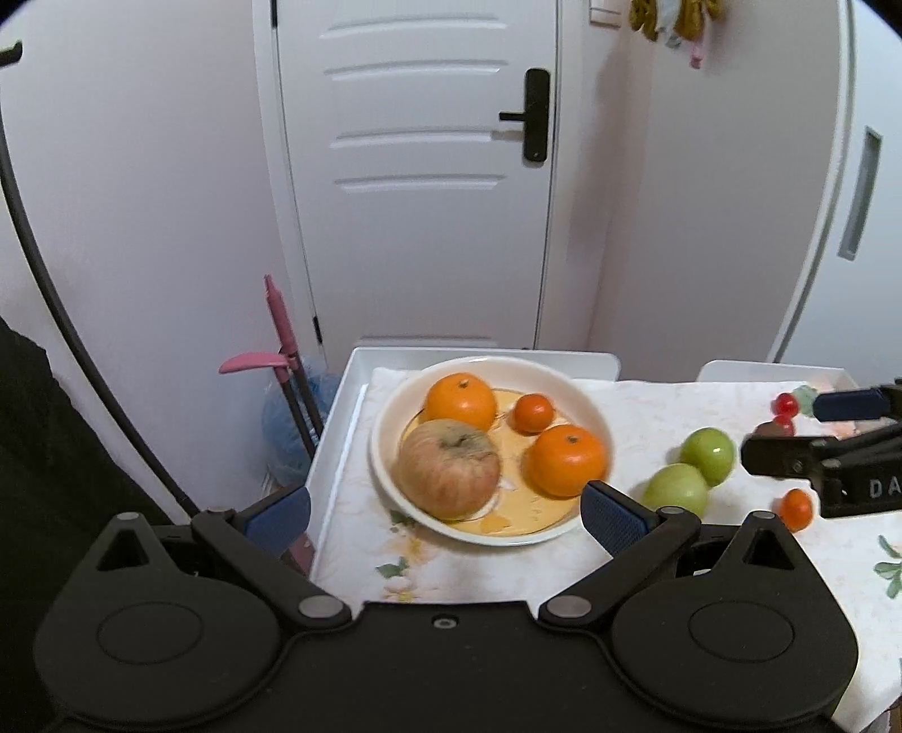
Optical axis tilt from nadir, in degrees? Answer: about 50 deg
